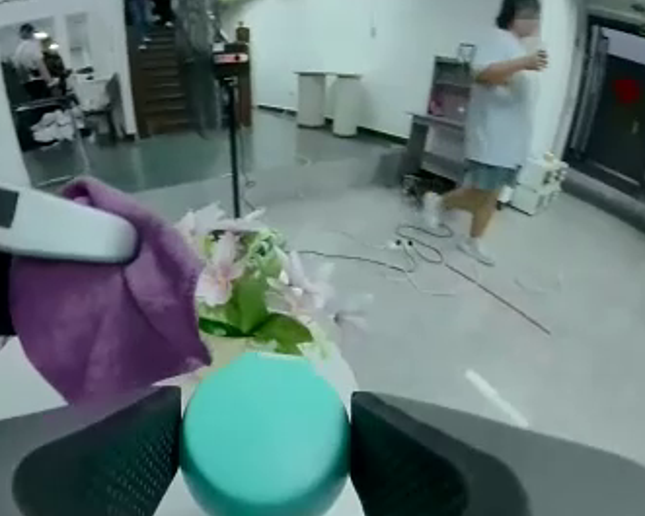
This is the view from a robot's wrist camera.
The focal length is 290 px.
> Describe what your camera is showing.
A gripper holds a rounded teal object above a white surface with pink and white flowers, beside a purple cloth, while a person walks through a room with a grey floor in the background.
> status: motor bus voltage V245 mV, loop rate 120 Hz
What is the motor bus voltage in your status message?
The motor bus voltage is V245 mV.
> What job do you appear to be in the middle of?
I seem to be handling a teal object at a table while a purple cloth is held nearby, perhaps for wiping.
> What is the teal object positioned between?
It is between the two dark gripper fingers.
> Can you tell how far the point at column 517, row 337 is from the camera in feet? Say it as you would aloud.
five feet
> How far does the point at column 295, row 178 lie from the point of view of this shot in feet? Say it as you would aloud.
eight feet
